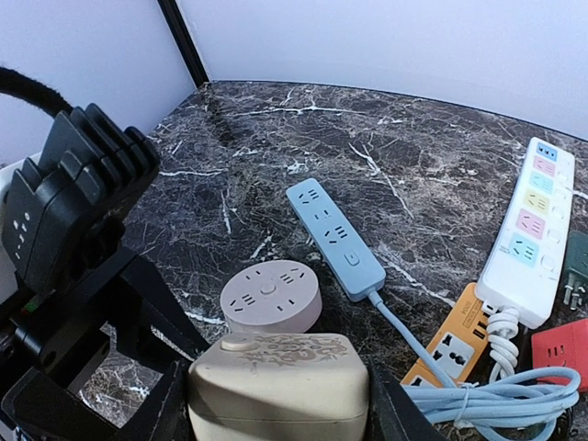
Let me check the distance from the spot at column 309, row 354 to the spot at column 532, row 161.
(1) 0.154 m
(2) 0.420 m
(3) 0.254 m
(2)
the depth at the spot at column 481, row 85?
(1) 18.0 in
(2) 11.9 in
(1)
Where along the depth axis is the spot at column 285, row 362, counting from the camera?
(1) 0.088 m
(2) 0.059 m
(1)
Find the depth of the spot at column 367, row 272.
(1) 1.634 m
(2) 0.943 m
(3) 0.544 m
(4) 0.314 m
(4)
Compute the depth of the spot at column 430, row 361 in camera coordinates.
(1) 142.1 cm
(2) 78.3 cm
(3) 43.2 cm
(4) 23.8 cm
(4)
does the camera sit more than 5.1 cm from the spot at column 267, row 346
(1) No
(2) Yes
(2)
